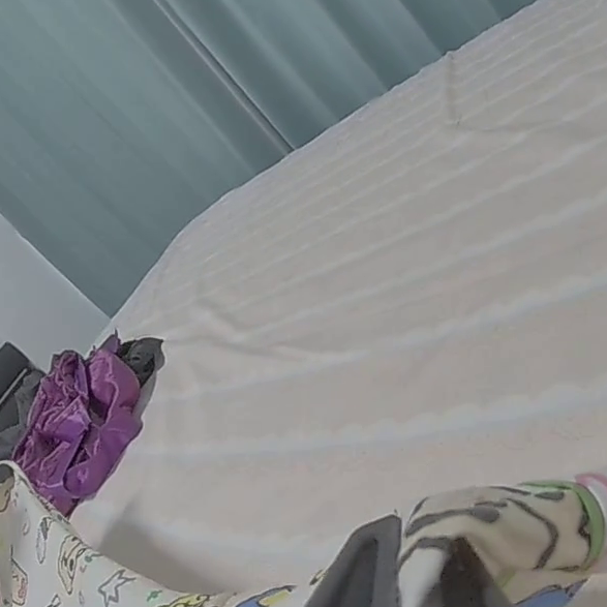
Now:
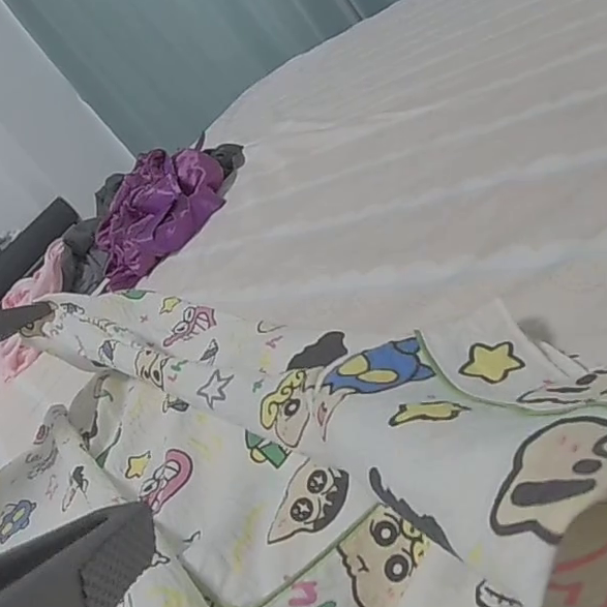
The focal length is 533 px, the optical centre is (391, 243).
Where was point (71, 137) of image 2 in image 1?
[15, 279]
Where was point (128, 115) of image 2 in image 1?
[73, 253]
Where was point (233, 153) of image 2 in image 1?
[151, 351]
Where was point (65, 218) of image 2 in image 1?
[15, 364]
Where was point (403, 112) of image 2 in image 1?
[312, 353]
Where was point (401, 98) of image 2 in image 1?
[312, 322]
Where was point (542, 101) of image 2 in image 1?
[466, 402]
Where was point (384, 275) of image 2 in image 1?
out of view
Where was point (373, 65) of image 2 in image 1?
[292, 240]
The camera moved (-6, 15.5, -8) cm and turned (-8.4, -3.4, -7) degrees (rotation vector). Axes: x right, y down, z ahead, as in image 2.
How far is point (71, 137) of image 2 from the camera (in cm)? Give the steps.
Same point in image 1: (15, 279)
Lens distortion: too large to triangulate
Estimated depth ≈ 241.2 cm
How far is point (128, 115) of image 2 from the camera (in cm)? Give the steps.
Same point in image 1: (73, 253)
Lens distortion: too large to triangulate
Estimated depth ≈ 239.4 cm
